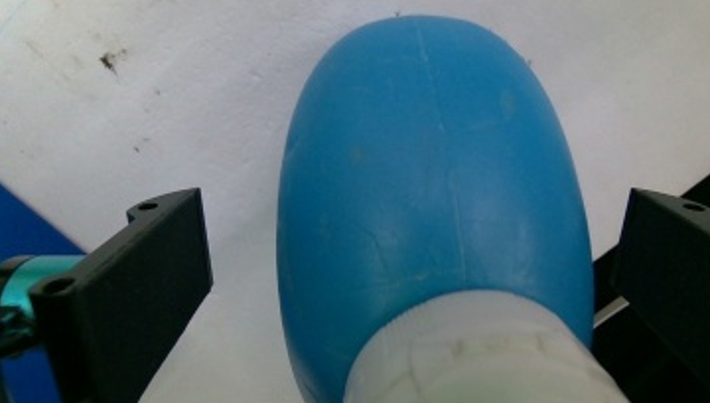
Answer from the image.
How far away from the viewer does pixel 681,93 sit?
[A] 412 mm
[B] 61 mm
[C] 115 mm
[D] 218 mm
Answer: D
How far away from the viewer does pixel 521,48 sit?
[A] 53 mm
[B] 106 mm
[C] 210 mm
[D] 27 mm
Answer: C
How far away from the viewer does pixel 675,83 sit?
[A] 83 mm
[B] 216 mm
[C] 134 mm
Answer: B
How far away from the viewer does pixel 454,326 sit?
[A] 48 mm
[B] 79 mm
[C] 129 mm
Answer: A
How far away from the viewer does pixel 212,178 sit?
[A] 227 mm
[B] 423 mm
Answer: A
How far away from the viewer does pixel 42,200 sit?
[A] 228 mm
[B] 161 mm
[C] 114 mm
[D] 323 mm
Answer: A
